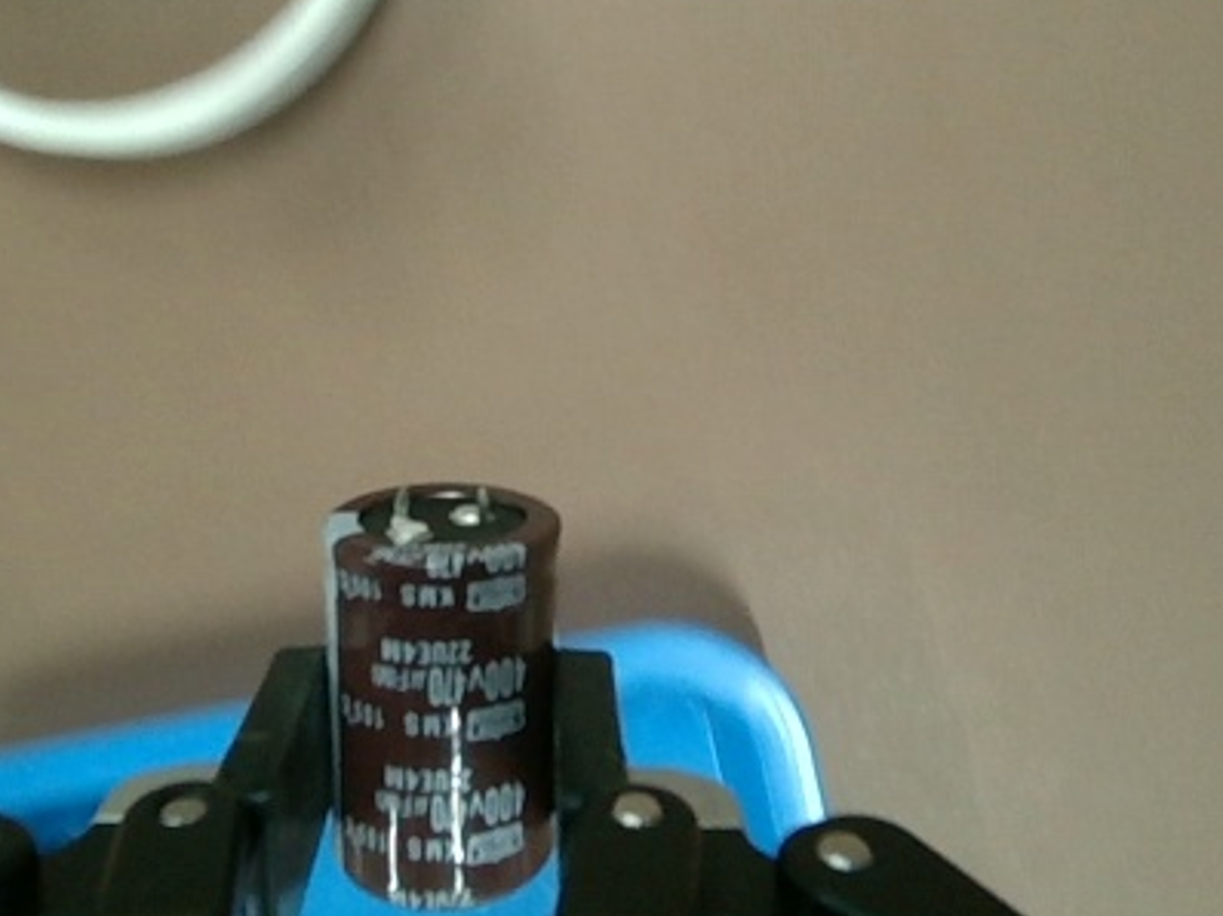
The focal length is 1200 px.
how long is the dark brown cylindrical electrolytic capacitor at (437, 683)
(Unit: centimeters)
4.9 cm

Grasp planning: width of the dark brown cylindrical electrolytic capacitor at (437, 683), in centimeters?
2.6 cm

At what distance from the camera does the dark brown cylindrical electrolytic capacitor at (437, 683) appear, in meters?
0.136 m

